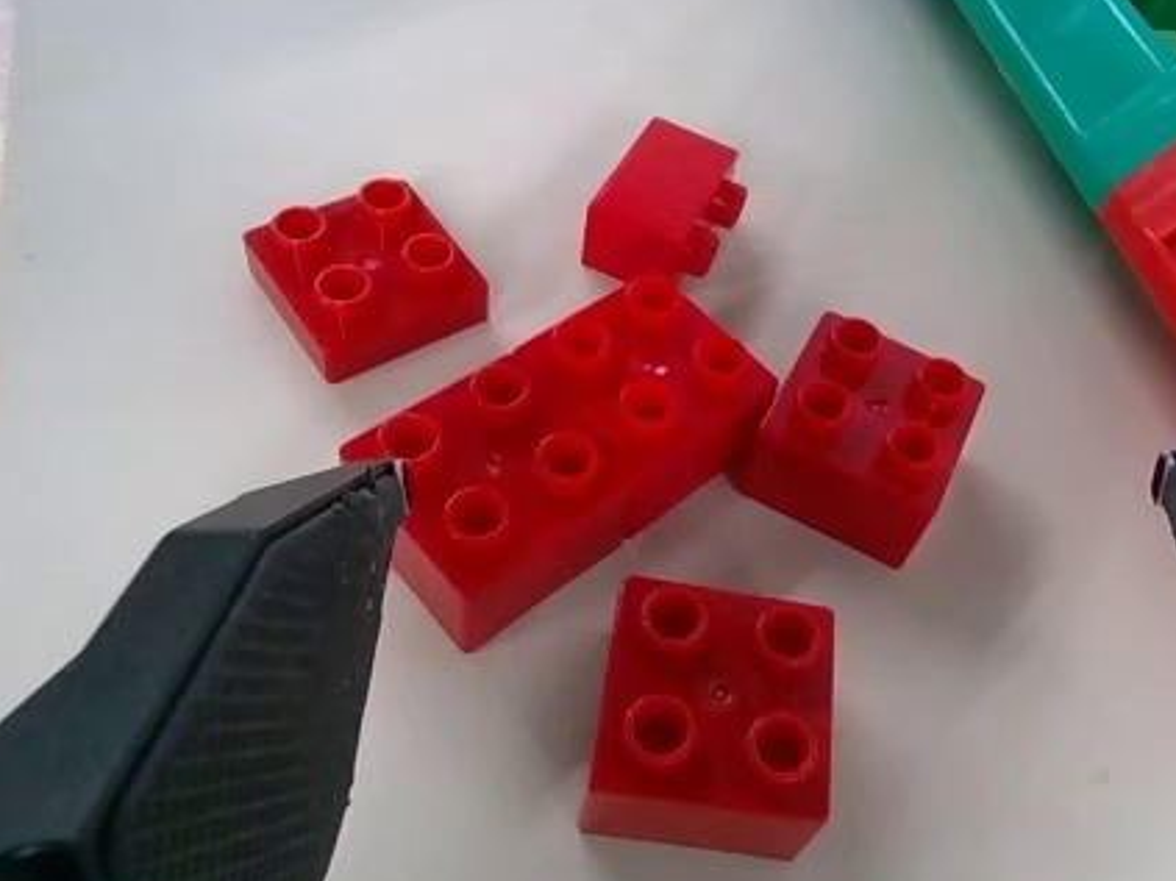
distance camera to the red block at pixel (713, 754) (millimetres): 140
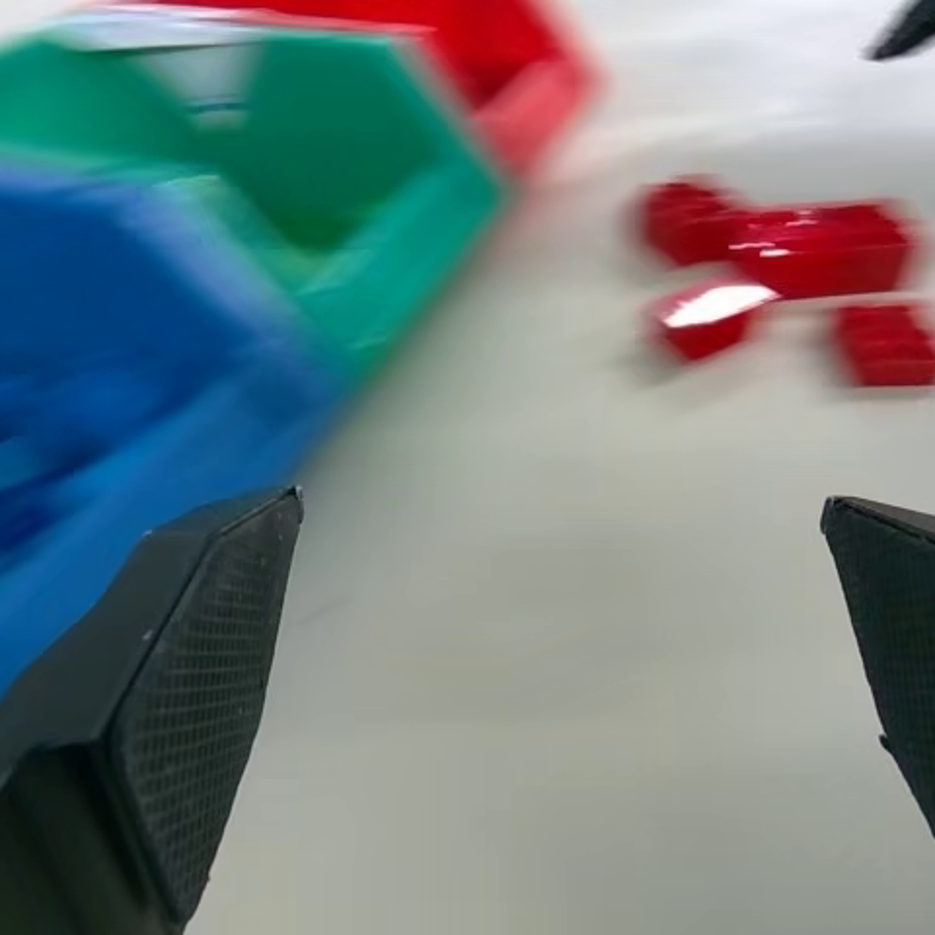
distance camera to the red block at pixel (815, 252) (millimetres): 252
